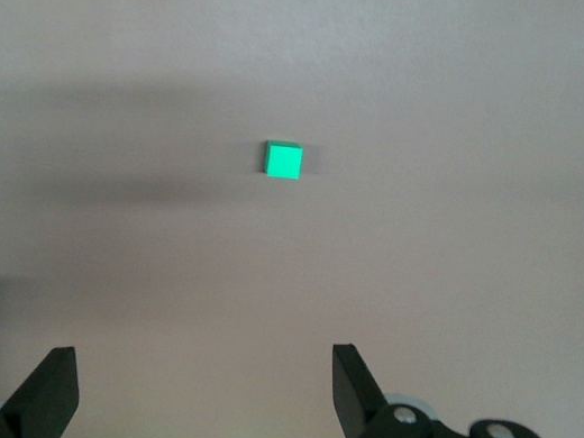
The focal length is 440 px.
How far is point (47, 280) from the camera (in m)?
0.559
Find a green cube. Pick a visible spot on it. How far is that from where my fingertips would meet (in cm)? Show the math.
Where the fingertips would meet: pixel (205, 352), depth ≈ 16.4 cm
Green cube: pixel (283, 160), depth ≈ 48.1 cm
Forward = object depth - fingertip depth = 48.1 - 16.4 = 31.7 cm
Right of the fingertips ≈ 6.5 cm
Down from the fingertips ≈ -9.7 cm
Straight-line distance = √(forward² + right² + down²) = √(31.7² + 6.5² + (-9.7)²) = 33.8 cm
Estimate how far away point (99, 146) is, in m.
0.506
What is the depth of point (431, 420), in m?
0.105
